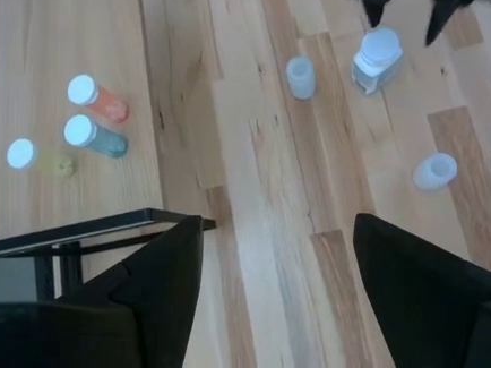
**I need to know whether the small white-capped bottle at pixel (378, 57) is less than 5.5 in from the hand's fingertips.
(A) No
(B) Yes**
(A) No

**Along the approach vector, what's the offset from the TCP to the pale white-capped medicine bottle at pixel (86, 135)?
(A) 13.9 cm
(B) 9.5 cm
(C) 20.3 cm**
(C) 20.3 cm

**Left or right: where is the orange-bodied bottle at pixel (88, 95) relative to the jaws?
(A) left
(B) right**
(A) left

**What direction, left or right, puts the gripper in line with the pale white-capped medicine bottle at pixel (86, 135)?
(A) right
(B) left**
(B) left

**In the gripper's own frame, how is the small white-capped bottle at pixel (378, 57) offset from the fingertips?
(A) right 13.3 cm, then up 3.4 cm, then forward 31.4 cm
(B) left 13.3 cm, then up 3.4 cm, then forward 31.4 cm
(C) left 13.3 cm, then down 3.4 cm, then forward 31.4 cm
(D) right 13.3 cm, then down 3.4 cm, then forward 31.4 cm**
(A) right 13.3 cm, then up 3.4 cm, then forward 31.4 cm

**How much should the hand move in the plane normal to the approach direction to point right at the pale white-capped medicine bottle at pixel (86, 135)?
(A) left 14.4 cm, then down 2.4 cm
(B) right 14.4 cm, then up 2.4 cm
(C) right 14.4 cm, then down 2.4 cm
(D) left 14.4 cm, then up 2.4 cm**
(A) left 14.4 cm, then down 2.4 cm

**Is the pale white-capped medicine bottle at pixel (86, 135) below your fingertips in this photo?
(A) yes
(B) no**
(B) no

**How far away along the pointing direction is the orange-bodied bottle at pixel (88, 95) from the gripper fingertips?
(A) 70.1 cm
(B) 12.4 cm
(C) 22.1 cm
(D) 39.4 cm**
(C) 22.1 cm

